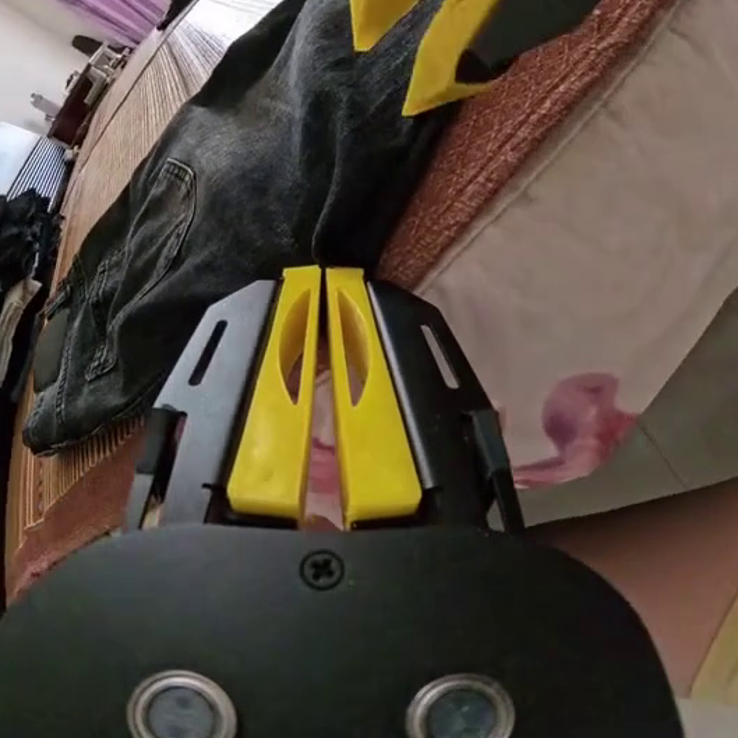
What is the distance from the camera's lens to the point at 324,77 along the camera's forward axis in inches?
10.86

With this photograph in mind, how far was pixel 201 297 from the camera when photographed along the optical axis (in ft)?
0.98

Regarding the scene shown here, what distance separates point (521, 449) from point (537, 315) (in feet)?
0.31

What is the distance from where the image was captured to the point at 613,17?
0.16m

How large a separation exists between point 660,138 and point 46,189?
298.1cm

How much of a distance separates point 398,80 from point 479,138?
3.49 inches

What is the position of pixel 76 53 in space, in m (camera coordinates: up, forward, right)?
(3.826, 2.968, -3.739)

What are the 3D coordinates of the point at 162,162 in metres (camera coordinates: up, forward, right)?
(0.261, 0.418, -0.270)

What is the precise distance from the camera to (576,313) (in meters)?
0.22

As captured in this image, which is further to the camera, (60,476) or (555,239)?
(60,476)

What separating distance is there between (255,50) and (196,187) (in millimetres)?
223

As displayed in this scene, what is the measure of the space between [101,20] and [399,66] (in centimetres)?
584.8

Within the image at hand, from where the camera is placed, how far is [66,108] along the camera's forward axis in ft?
7.01

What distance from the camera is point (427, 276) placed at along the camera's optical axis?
0.781ft

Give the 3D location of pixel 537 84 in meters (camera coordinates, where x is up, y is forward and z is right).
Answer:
(0.168, 0.192, 0.113)

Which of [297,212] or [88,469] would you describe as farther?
[88,469]

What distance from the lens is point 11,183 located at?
1.63 metres

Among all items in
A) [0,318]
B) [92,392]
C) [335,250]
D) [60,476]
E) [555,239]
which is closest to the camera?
[555,239]

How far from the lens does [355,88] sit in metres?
0.26

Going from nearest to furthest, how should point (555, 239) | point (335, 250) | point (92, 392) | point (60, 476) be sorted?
point (555, 239), point (335, 250), point (92, 392), point (60, 476)

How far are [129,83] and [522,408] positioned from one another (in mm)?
1954

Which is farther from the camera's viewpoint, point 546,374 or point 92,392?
point 92,392

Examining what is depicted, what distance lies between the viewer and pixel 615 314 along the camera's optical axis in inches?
8.88
